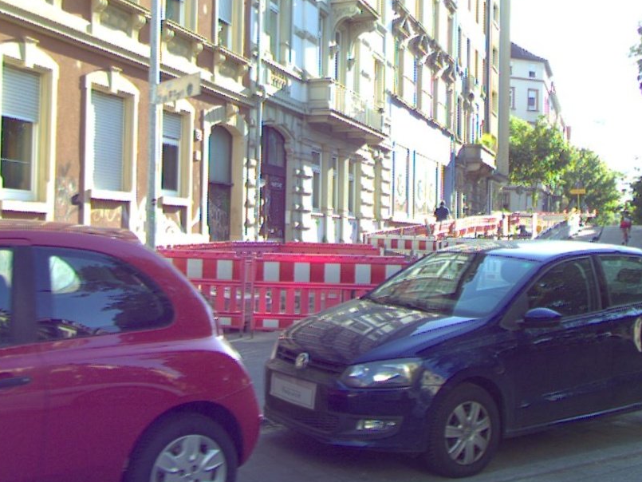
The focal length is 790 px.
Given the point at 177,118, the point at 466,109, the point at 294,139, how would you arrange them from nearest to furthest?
the point at 177,118 < the point at 294,139 < the point at 466,109

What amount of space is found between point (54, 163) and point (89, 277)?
7953mm

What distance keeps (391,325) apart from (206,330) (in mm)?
1514

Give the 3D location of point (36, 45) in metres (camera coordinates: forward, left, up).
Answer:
(11.75, 4.40, 2.90)

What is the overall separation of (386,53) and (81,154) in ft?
65.0

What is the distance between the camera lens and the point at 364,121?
2513 centimetres

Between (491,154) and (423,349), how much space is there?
173 feet

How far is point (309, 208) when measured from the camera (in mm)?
23051

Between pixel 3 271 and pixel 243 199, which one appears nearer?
pixel 3 271

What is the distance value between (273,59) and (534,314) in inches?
620

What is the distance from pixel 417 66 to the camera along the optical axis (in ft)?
116

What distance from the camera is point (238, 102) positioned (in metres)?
18.5

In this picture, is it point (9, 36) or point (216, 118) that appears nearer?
point (9, 36)

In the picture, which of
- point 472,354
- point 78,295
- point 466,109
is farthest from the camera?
point 466,109

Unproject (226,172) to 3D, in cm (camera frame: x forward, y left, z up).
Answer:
(1849, 229, 156)

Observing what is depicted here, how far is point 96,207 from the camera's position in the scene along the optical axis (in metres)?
13.3

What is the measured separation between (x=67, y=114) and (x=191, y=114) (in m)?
4.14

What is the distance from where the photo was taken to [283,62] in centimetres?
2093

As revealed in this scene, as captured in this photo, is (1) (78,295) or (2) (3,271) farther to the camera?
(1) (78,295)

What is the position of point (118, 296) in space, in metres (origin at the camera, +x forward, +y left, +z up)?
(4.30, 1.13, -0.30)

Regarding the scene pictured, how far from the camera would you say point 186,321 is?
4.09m

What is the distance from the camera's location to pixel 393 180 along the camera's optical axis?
31880 mm

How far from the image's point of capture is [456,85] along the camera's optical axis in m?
44.2
